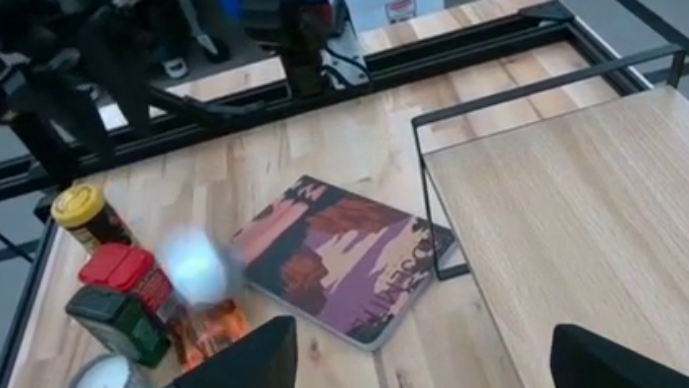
Relative to the hand, does the maroon book fall on the left or right?
left

Tool tip moves 830 mm along its heading. Still short of the maroon book afterwards? Write 1 for yes and 0 for no.
0

